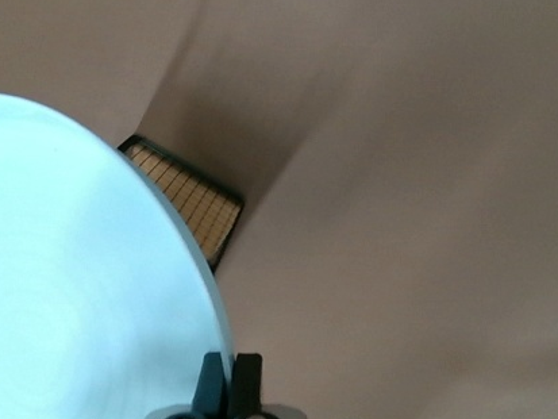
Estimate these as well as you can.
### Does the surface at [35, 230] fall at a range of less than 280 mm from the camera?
yes

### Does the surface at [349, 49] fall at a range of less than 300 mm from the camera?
no

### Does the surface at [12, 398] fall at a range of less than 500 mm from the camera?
yes

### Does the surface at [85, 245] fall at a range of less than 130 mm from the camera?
no

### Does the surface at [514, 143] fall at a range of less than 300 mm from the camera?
no

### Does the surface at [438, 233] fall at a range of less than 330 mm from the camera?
no

